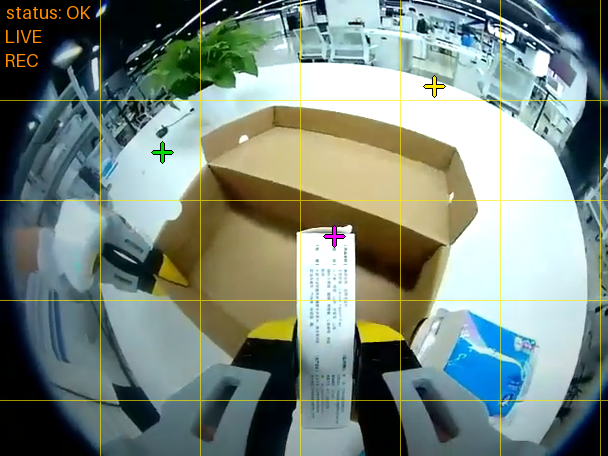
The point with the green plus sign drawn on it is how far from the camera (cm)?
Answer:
~50.4 centimeters
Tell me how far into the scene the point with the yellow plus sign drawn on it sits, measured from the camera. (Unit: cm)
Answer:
~47.1 centimeters
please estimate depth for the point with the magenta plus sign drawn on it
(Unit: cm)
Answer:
~9.2 centimeters
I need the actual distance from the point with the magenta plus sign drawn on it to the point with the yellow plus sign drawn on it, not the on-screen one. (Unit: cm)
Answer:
~74.7 centimeters
